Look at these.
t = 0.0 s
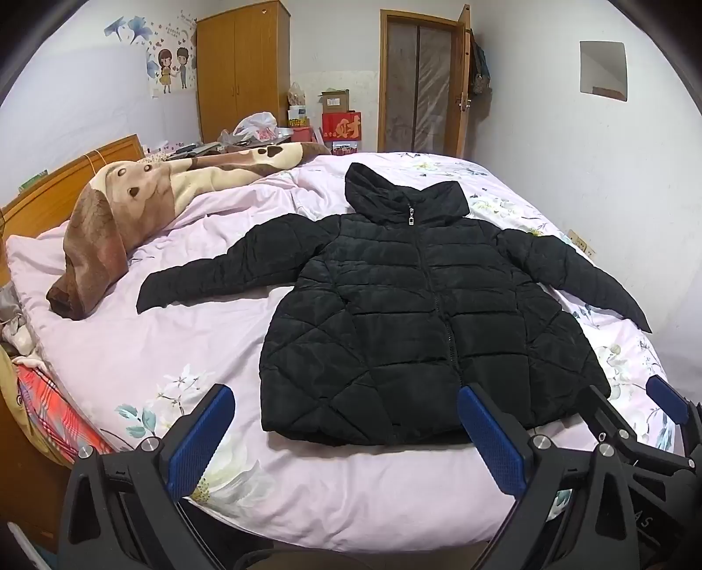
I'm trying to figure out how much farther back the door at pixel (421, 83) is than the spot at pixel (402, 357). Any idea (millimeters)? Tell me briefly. Something like 1884 millimetres.
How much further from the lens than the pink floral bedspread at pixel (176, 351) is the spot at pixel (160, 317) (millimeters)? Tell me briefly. About 64 millimetres.
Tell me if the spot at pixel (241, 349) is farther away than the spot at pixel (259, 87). No
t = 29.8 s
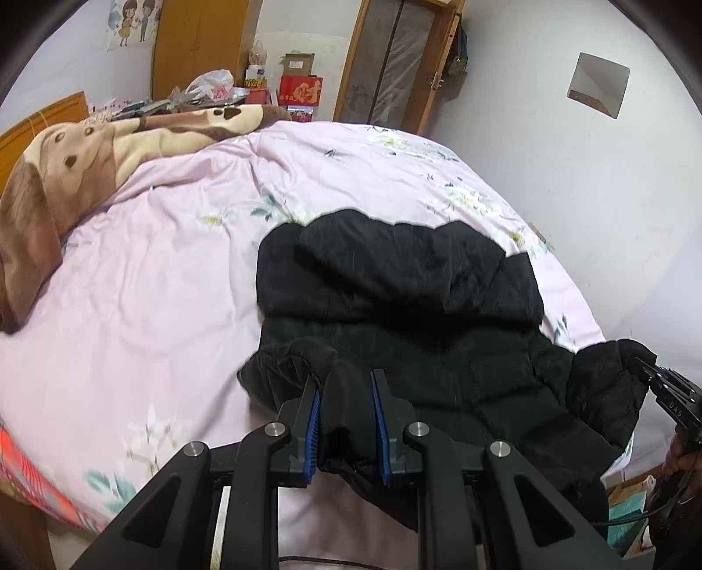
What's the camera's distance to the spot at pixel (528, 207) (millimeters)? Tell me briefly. 1301 millimetres.
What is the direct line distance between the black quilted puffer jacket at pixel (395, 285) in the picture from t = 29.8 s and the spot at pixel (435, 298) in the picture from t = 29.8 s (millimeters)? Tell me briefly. ~53 millimetres
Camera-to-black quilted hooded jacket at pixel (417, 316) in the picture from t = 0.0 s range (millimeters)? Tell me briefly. Maybe 376 millimetres.
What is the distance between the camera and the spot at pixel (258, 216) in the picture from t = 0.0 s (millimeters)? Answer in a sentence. I'd estimate 721 millimetres.
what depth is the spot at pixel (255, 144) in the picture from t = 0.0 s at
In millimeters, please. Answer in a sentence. That's 1683 millimetres.
